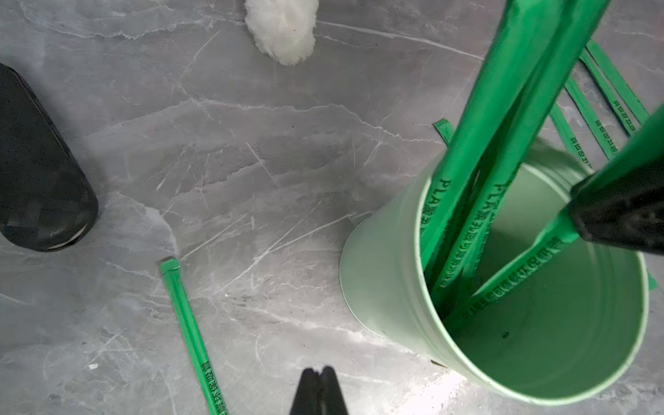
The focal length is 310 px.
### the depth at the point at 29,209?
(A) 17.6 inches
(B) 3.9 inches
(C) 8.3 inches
C

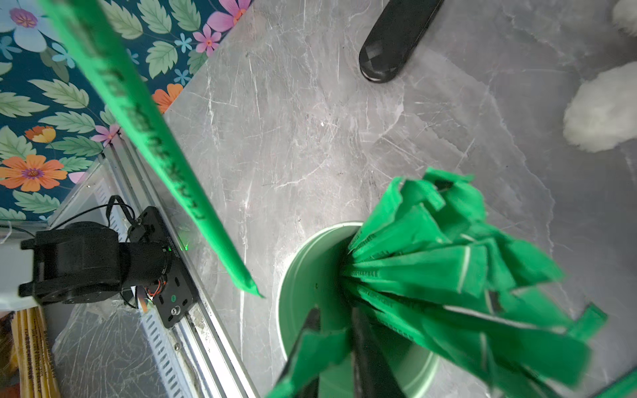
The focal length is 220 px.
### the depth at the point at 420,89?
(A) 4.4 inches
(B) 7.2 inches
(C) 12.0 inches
C

